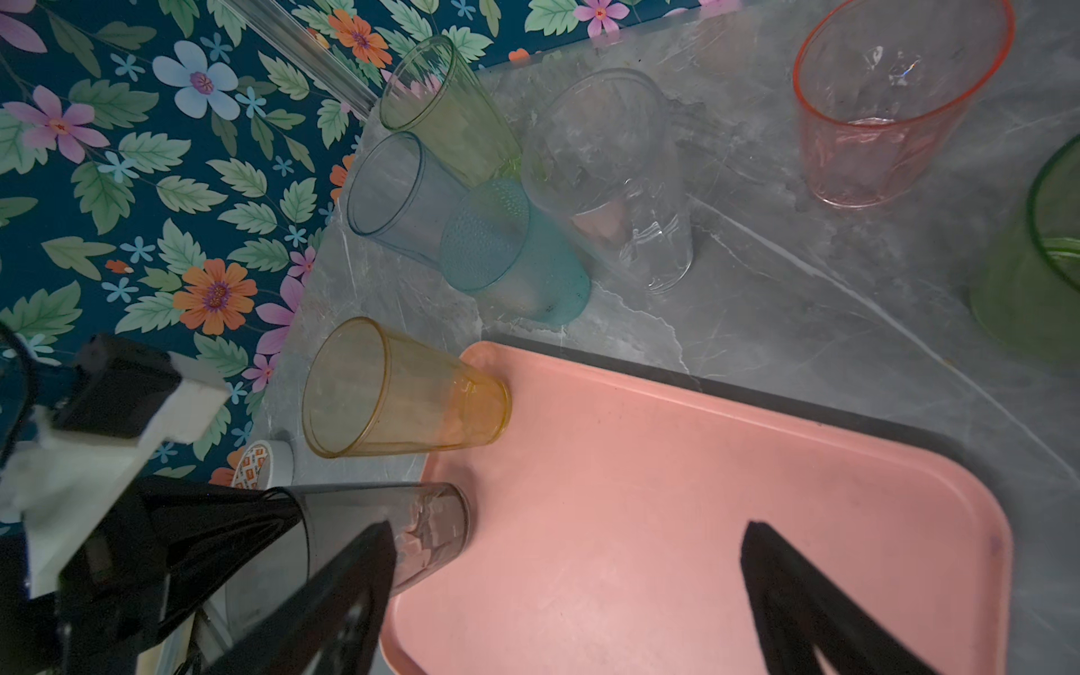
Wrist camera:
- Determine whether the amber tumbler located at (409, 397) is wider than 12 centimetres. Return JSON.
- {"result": false}
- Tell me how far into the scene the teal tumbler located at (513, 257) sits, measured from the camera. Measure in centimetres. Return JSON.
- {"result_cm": 23.6}
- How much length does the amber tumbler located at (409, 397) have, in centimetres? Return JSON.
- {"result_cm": 14.2}
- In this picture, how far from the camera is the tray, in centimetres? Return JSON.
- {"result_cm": 25.2}
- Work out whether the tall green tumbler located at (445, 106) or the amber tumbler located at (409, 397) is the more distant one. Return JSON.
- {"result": "tall green tumbler"}
